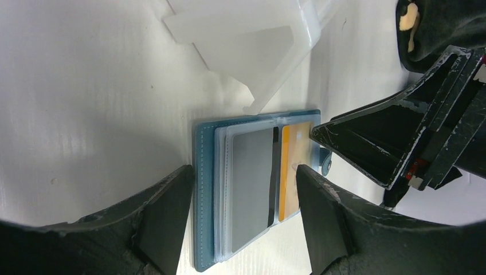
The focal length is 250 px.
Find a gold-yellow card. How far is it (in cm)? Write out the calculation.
Position in the image: (296, 140)
Edges: (293, 213), (297, 124)
Apparent size = sqrt((297 - 293)**2 + (213 - 124)**2) = 89 px
Real size ~ 8.4 cm
Distance from the camera = focal length * real size / apparent size = 250 * 8.4 / 89 = 23.6 cm
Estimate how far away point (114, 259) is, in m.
0.061
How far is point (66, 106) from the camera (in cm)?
10.2
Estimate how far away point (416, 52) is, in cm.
44.9
